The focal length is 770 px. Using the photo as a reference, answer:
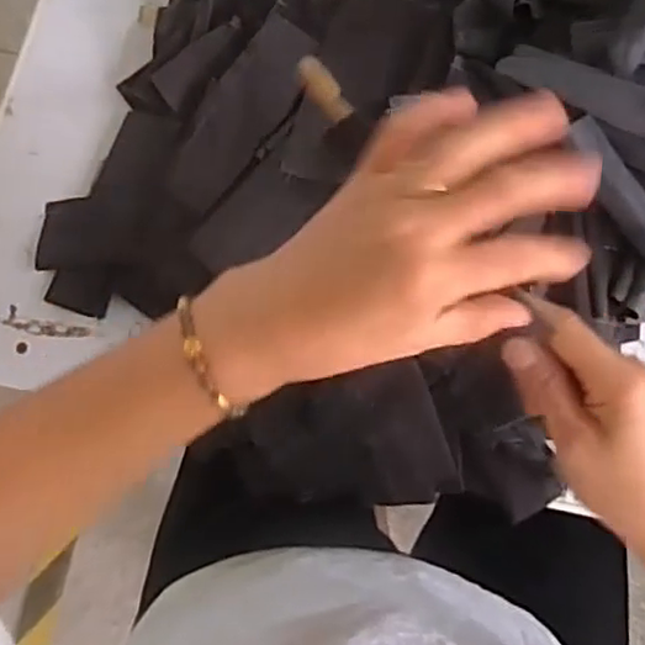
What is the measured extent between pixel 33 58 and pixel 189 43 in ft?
0.423

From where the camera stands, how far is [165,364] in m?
0.358

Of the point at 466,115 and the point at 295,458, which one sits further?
the point at 295,458

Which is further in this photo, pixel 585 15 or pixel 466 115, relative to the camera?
pixel 585 15

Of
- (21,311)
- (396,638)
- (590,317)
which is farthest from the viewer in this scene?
(21,311)

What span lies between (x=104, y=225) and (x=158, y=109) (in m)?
0.094

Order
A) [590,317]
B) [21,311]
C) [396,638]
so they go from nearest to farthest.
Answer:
1. [396,638]
2. [590,317]
3. [21,311]

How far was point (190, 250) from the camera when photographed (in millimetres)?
528

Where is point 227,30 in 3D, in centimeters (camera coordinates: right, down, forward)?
(-7.0, -21.7, 55.0)

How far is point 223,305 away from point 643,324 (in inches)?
13.72

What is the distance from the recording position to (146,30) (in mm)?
588

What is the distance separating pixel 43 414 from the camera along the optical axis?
35.6 centimetres

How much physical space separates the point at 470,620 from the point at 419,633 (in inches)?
3.61

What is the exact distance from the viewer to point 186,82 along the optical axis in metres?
0.550

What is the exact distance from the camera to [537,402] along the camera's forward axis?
1.325ft

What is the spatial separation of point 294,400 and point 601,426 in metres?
0.206

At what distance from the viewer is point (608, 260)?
1.702 ft

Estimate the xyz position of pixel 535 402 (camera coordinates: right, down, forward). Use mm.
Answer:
(113, 41, 405)

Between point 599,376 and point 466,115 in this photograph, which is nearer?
point 466,115

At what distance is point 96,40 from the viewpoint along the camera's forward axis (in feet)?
1.927

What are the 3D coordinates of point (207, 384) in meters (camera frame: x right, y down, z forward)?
(-0.050, 0.026, 0.344)

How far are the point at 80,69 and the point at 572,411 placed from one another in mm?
441

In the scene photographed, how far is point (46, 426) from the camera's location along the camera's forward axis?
0.354 metres
